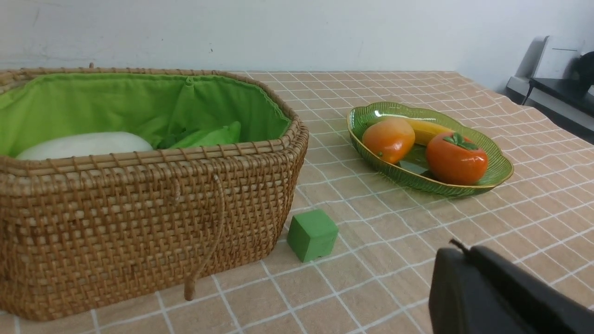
Question: How far from the spot at column 47, row 71 is the spot at column 330, row 128 in inches? Use a full sentence.
Answer: As the crow flies, the spot at column 330, row 128 to the spot at column 47, row 71 is 16.2 in.

Question: If I'm looking through this camera, how far away is the spot at column 554, row 250 in inches? Use a full sentence.
Answer: The spot at column 554, row 250 lies at roughly 20.4 in from the camera.

Question: Which object, the spot at column 47, row 71 or the spot at column 330, row 128, has more distance to the camera? Use a full sentence.
Answer: Looking at the spot at column 47, row 71 and the spot at column 330, row 128, the one further back is the spot at column 330, row 128.

Question: Estimate how far the spot at column 23, row 215 lies from the spot at column 554, row 250 in the physical scene. Report lengths in inches. Use a full sentence.
Answer: Measured in 3D, the distance from the spot at column 554, row 250 to the spot at column 23, row 215 is 21.8 in.

Question: The spot at column 577, row 45 closer than the spot at column 23, row 215? Return a boolean.
Answer: false

Question: Find the real distance, not the image one, between the spot at column 233, row 162 and the spot at column 577, row 45. Report lengths in inches. Use a full sentence.
Answer: Measured in 3D, the distance from the spot at column 233, row 162 to the spot at column 577, row 45 is 53.7 in.

Question: Need depth of the spot at column 58, row 146 from the camera. Report lengths in inches. Use a full sentence.
Answer: The spot at column 58, row 146 is at a depth of 13.7 in.

Question: From the camera, how far is the spot at column 233, row 162 in inches? Use a full sentence.
Answer: From where the picture was taken, the spot at column 233, row 162 is about 12.3 in away.

